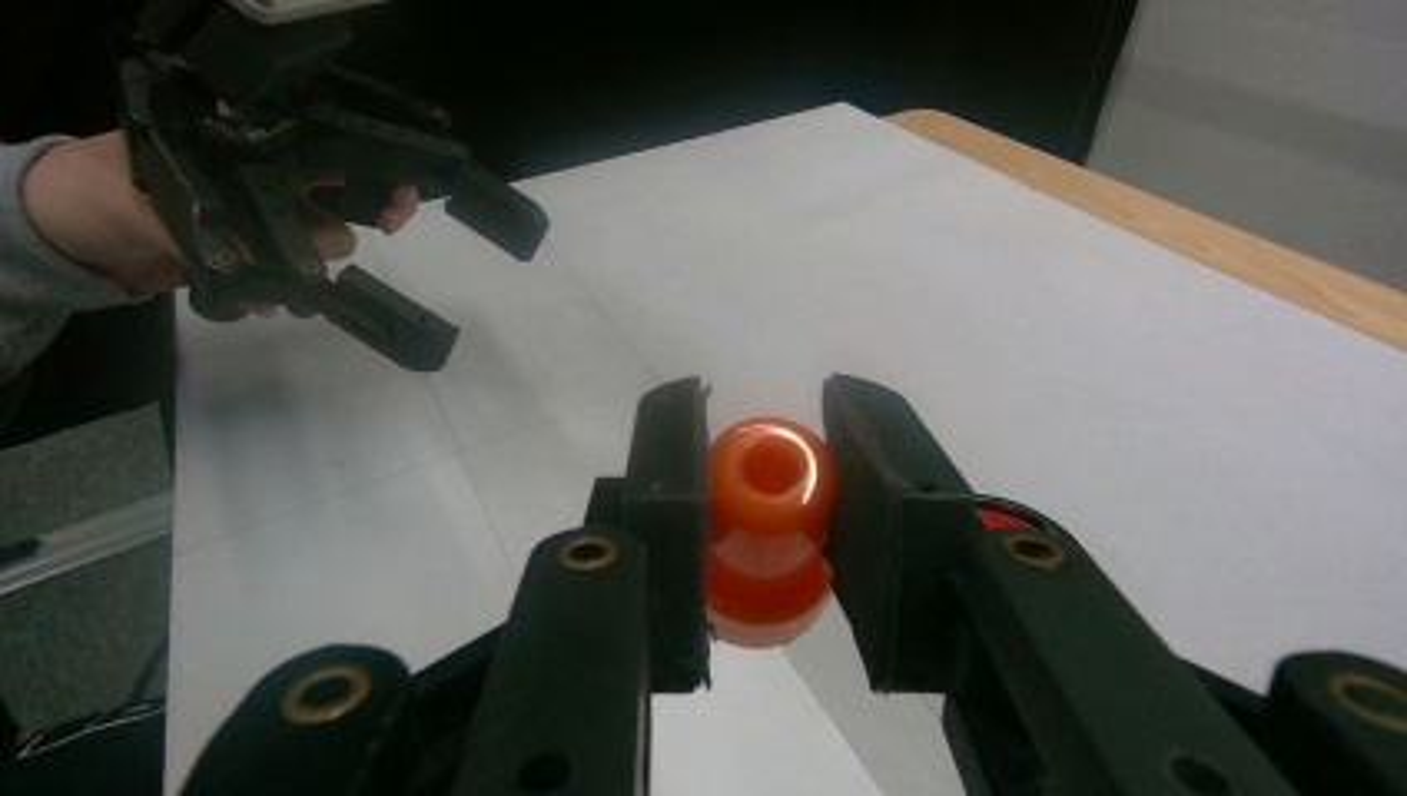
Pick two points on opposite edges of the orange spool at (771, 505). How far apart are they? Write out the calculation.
True size: about 3.1 cm
Edge pixels: (768, 645), (774, 420)
Apparent size = sqrt((774 - 768)^2 + (645 - 420)^2) = 225 px
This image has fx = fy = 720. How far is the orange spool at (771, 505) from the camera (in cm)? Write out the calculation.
Depth = focal length * true size / apparent size = 720 * 3.1 / 225 = 9.9 cm
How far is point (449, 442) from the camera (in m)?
0.304
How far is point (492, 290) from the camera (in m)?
0.395
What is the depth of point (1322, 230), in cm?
135.4
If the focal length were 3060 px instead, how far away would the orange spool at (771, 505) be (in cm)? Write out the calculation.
Depth = focal length * true size / apparent size = 3060 * 3.1 / 225 = 42.2 cm
